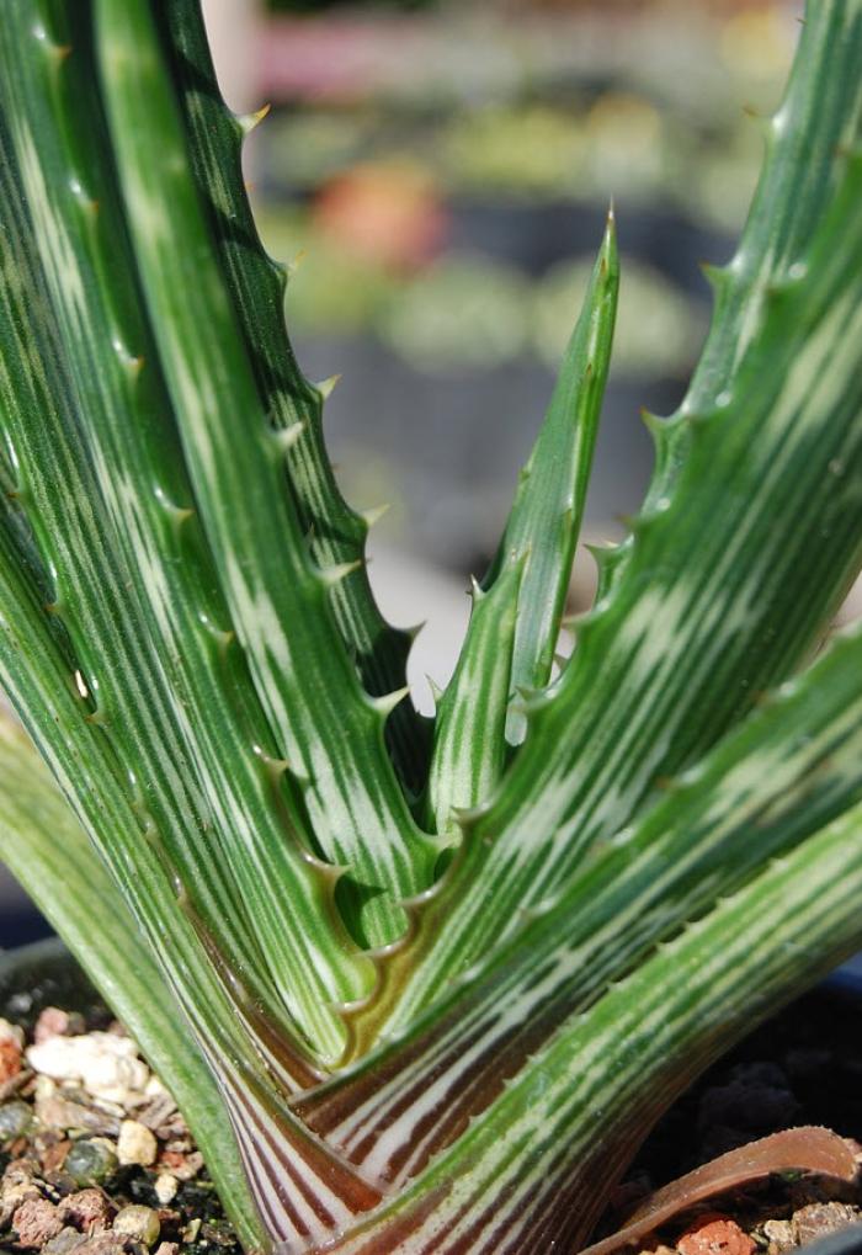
The image puts the spot at pixel x=358, y=605 at a depth of 0.22 m.
The image puts the green striped leaf at x=559, y=483 at a depth of 0.21 m.
The image puts the small white pebble at x=94, y=1064 at a depth of 0.25 m.
The image puts the spot at pixel x=855, y=359 at a depth of 0.18 m.
The image puts the spot at pixel x=840, y=354 at a depth of 0.18 m.
